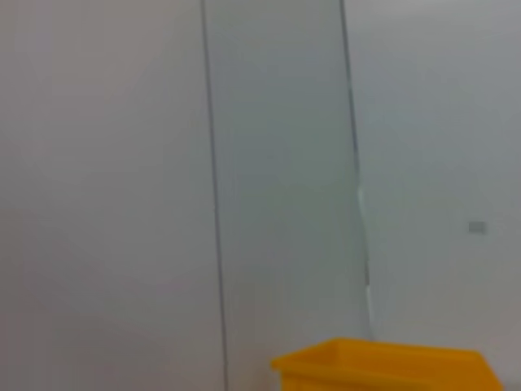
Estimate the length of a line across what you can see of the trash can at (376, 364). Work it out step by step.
Actual span ≈ 22.8 cm
Opposite edges: (271, 364), (488, 364)
Span in pixels = 488 − 271 = 217 px
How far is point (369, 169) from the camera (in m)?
0.923
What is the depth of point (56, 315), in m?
0.453
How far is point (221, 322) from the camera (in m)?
0.605
